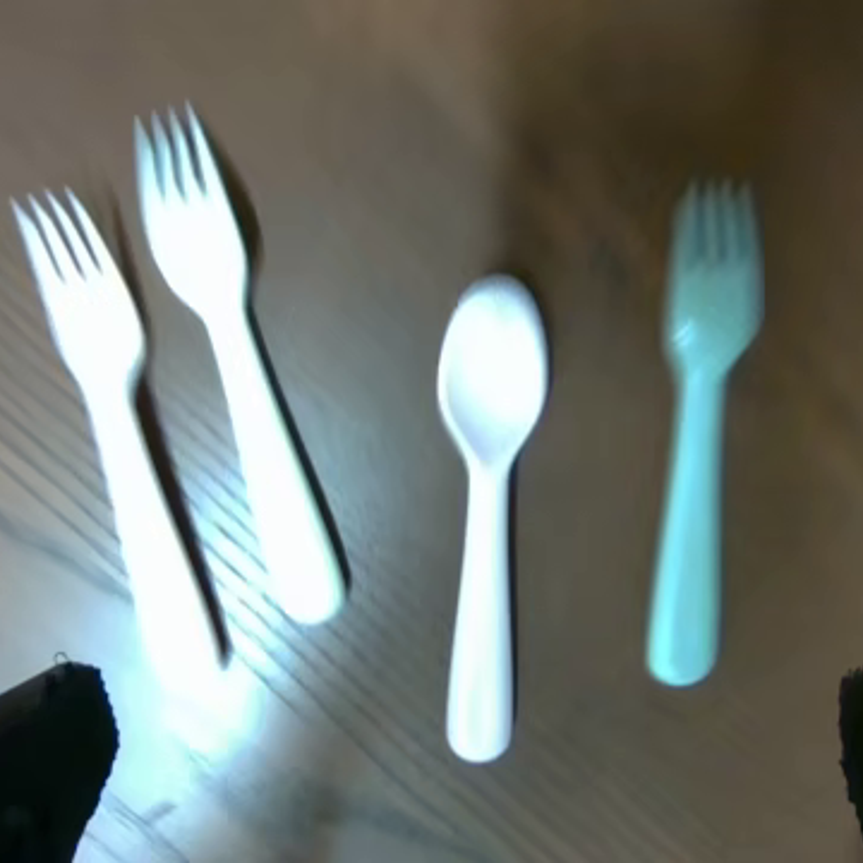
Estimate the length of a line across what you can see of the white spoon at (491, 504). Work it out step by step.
True span ≈ 16.2 cm
Edge pixels: (491, 276), (491, 758)
Span in the image = 758 − 276 = 482 px
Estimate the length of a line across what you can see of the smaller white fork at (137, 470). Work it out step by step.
True span ≈ 16.6 cm
Edge pixels: (56, 199), (204, 690)
Span in the image = √((204 − 56)² + (690 − 199)²) = 513 px
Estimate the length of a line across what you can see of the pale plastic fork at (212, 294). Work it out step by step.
True span ≈ 16.5 cm
Edge pixels: (156, 116), (317, 621)
Span in the image = √((317 − 156)² + (621 − 116)²) = 530 px
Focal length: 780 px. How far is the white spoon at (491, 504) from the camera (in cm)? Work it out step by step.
Depth = focal length × true span / span in the image = 780 × 16.2 / 482 = 26.2 cm
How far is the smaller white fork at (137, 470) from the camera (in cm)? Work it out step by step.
Depth = focal length × true span / span in the image = 780 × 16.6 / 513 = 25.2 cm
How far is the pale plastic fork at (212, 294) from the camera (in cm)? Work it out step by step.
Depth = focal length × true span / span in the image = 780 × 16.5 / 530 = 24.3 cm
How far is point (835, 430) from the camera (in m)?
0.25
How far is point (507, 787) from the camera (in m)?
0.28
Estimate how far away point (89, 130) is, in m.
0.23
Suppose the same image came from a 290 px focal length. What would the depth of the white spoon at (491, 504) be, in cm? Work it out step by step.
Depth = focal length × true span / span in the image = 290 × 16.2 / 482 = 9.7 cm
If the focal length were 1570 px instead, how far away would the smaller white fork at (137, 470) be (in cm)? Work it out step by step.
Depth = focal length × true span / span in the image = 1570 × 16.6 / 513 = 50.8 cm
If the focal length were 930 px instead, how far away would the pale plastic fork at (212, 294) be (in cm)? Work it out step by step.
Depth = focal length × true span / span in the image = 930 × 16.5 / 530 = 29.0 cm
